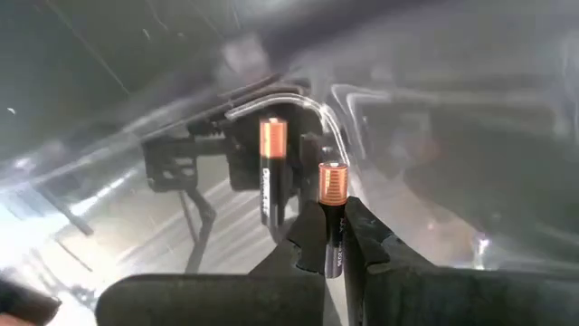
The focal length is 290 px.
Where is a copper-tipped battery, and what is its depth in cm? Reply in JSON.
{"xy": [332, 199], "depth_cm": 9.5}
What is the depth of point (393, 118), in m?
0.134
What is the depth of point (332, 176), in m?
0.094
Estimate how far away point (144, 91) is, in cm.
11.3
